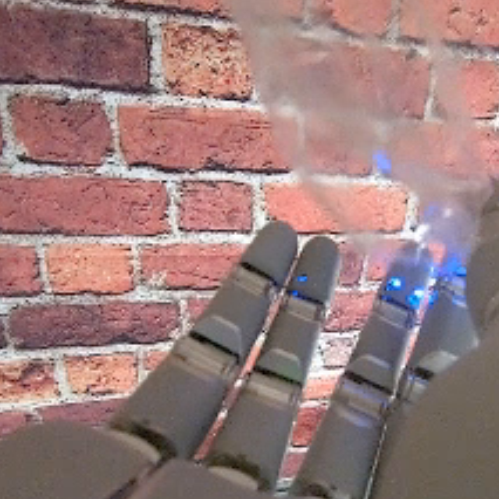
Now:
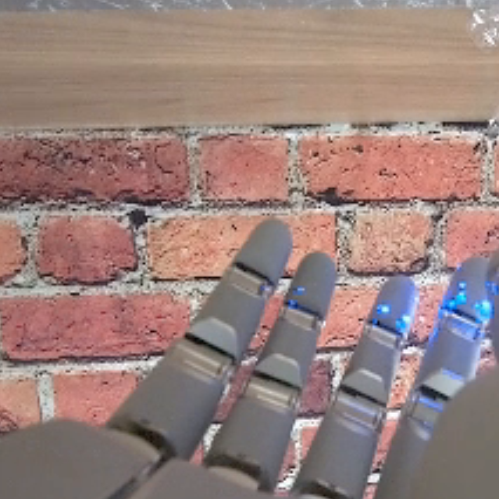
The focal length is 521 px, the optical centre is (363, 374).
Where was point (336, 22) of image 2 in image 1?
out of view
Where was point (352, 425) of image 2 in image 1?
moved
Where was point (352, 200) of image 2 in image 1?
out of view
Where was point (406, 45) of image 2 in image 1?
out of view
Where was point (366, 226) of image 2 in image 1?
out of view
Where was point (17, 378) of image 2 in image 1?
out of view
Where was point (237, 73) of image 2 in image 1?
out of view
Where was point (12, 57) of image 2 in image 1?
out of view
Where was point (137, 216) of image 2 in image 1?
out of view
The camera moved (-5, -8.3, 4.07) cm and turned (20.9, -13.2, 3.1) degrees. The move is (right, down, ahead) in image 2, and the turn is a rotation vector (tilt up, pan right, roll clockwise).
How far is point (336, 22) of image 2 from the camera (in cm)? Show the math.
Match in image 1: out of view, so can't triangulate
Estimated depth ≈ 28.7 cm
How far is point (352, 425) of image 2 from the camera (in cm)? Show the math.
Match in image 1: it moved, so can't triangulate
Estimated depth ≈ 12.3 cm
